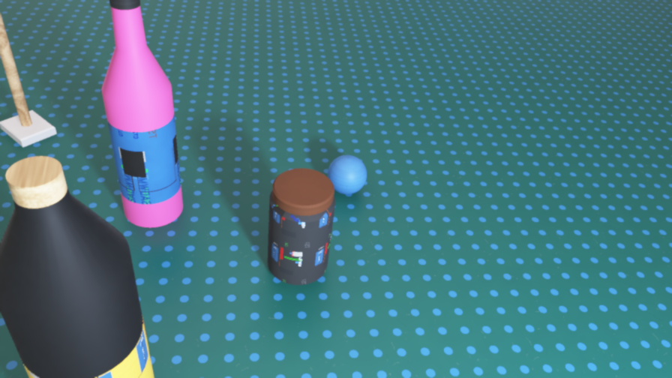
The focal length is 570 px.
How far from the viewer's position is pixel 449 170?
903mm

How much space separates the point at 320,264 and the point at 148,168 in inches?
9.31

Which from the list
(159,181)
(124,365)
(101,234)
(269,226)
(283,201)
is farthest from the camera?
(159,181)

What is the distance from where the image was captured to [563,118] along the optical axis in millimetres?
1066

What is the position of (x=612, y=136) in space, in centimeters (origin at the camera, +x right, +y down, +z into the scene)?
(50.2, -9.6, 103.4)

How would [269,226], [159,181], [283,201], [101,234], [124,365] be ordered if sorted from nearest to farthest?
1. [101,234]
2. [124,365]
3. [283,201]
4. [269,226]
5. [159,181]

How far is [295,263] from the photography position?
661 mm

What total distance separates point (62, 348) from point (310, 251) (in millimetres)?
316

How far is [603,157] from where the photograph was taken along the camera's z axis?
97.5cm

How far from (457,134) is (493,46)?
401 mm

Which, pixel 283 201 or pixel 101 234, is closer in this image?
pixel 101 234

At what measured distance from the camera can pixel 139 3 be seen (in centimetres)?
58.8

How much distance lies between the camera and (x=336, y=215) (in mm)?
796

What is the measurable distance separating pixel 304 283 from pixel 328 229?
0.083 metres

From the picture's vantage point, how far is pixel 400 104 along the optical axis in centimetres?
104.5

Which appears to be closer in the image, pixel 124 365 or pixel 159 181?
pixel 124 365

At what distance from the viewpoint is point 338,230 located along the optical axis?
0.773 metres

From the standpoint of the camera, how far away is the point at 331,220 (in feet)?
2.119

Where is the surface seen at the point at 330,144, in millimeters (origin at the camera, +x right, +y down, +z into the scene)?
(-9, -73, 926)

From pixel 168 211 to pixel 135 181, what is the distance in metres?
0.067

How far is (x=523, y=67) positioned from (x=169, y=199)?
2.721 feet

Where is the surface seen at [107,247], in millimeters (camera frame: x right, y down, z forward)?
(-151, 38, 375)

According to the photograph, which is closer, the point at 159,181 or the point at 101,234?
the point at 101,234
